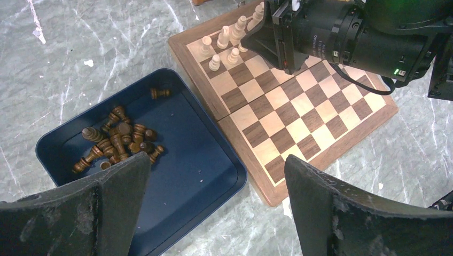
Measured against the claw, the dark blue tray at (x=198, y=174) lies left.
To line the gripper up with the board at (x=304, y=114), it needs to move 12.6 cm right.
Projected onto the approach axis, the distance from the fingertips to the board comes to 16.4 cm.
The approach depth from the fingertips to the dark blue tray is about 7.8 cm.
